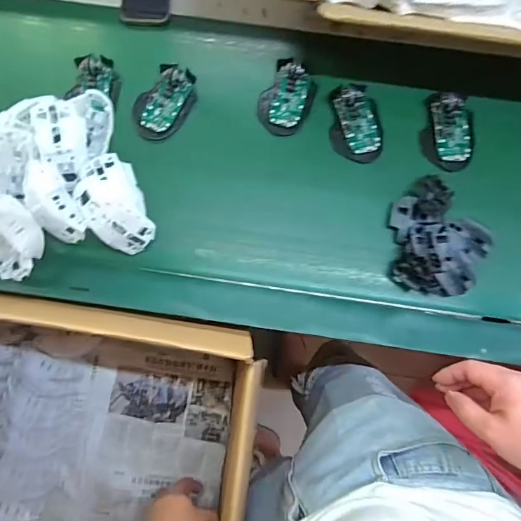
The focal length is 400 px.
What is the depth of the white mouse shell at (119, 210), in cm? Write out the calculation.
Edges: (94, 158), (134, 255)
Actual size ≈ 13.9 cm
Size in pixels = sqrt((134 - 94)^2 + (255 - 158)^2) = 105 px
Depth = focal length * actual size / size in pixels = 400 * 13.9 / 105 = 53.0 cm
